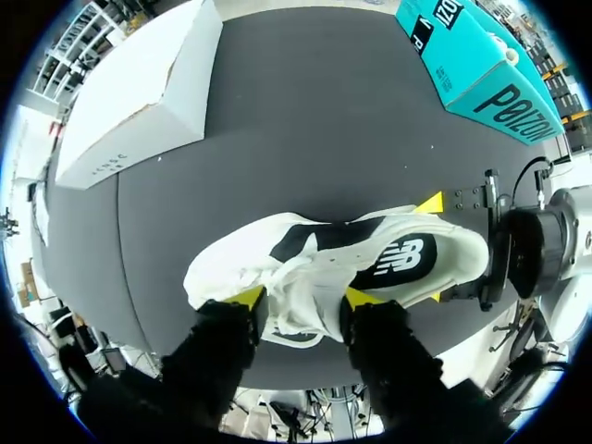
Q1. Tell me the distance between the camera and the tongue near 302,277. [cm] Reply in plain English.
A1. Maybe 12.5 cm.

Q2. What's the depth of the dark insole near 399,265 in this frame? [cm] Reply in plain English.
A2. I'd say 17.4 cm.

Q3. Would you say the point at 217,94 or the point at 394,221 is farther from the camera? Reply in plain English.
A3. It would be the point at 217,94.

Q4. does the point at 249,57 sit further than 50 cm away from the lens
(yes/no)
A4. no

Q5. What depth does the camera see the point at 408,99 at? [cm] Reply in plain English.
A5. 21.4 cm, roughly.

